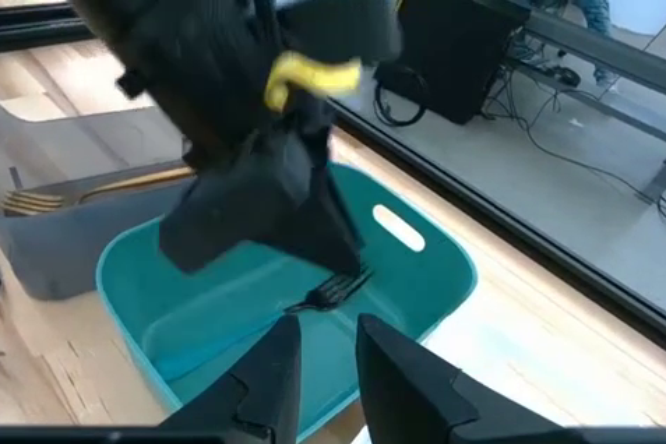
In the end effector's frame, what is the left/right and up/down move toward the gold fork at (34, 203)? Left: 21.5 centimetres; down: 3.2 centimetres
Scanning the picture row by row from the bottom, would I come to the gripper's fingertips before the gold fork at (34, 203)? Yes
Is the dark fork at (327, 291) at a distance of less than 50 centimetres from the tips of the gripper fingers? Yes
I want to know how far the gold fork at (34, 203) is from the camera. 35.7 centimetres
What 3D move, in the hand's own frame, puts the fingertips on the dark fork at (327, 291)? Right: 1.7 centimetres; down: 9.5 centimetres; forward: 22.2 centimetres
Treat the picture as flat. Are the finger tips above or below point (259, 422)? Above
